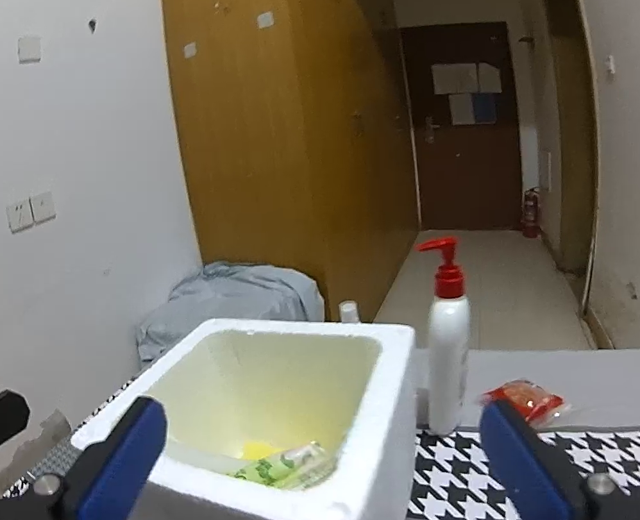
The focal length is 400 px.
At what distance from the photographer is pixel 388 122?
8.762ft

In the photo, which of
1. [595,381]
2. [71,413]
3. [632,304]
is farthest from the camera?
[632,304]

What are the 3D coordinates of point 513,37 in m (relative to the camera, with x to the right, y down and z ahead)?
(1.772, -2.099, 2.896)

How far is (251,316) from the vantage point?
1264 millimetres

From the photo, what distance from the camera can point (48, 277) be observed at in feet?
3.300

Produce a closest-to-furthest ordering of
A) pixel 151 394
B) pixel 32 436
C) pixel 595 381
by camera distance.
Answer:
pixel 151 394 → pixel 595 381 → pixel 32 436

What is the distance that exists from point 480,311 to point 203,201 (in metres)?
1.603

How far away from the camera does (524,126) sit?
10.373ft

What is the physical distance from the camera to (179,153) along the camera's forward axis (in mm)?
1578

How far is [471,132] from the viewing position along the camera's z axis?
3381mm

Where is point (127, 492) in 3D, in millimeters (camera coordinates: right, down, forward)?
(-49, 58, 78)

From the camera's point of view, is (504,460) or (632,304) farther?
(632,304)

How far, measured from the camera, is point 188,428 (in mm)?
268

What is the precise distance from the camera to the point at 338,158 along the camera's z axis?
5.606 ft

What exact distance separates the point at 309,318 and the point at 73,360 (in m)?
0.864

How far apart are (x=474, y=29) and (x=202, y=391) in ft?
12.688

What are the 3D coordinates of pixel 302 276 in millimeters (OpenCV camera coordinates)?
(-67, 64, 1504)

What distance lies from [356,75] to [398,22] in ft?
6.217

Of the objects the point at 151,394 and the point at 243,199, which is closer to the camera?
the point at 151,394

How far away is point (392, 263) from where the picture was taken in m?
2.693

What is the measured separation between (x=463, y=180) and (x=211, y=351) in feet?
12.023

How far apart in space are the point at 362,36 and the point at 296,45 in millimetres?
1062

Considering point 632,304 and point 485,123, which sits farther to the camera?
point 485,123
